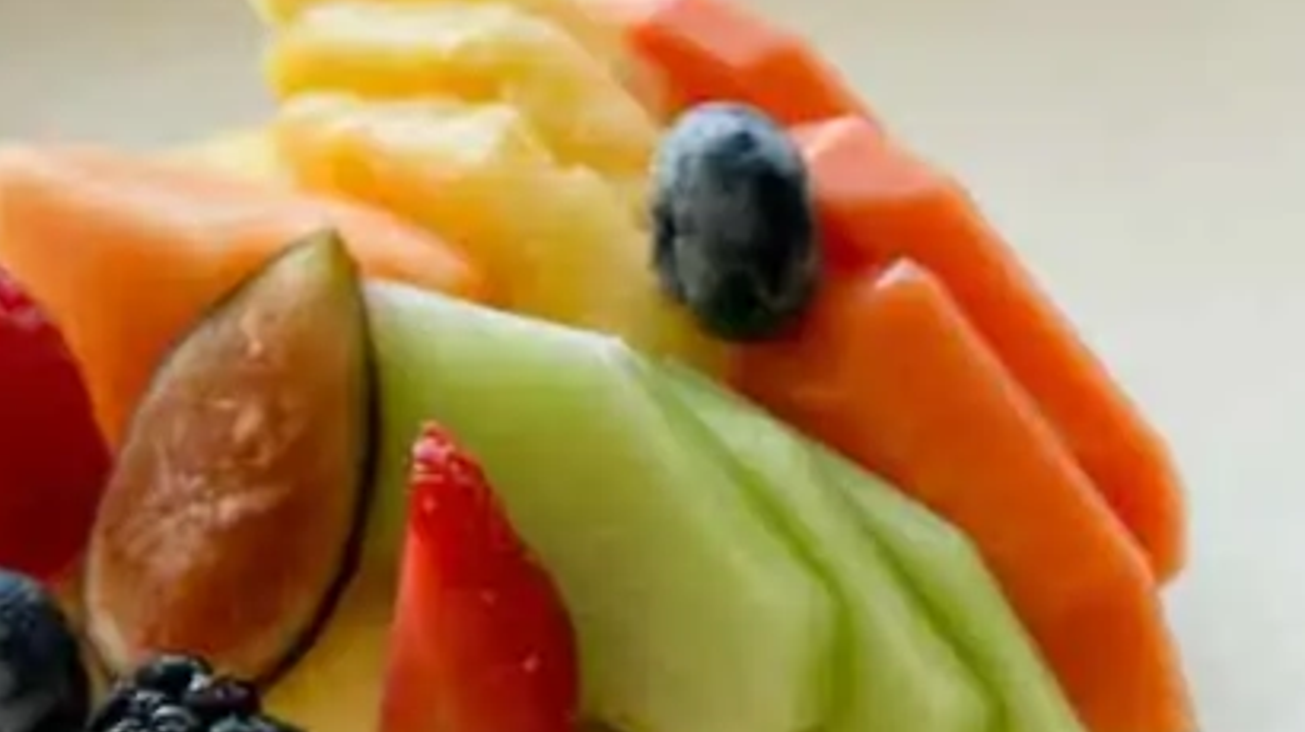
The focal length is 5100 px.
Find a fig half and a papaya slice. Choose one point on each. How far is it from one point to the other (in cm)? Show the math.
Fig half: pixel (246, 478), depth ≈ 45.9 cm
Papaya slice: pixel (163, 249), depth ≈ 48.5 cm
Gap across the image ≈ 2.0 cm
Depth gap = 48.5 - 45.9 = 2.6 cm
Straight-line distance = √(gap across the image² + depth gap²) = √(2.0² + 2.6²) = 3.3 cm
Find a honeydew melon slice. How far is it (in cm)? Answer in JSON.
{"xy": [622, 529], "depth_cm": 45.6}
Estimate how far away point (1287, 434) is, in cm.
49.3
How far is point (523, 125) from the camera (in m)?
0.502
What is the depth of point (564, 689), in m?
0.452
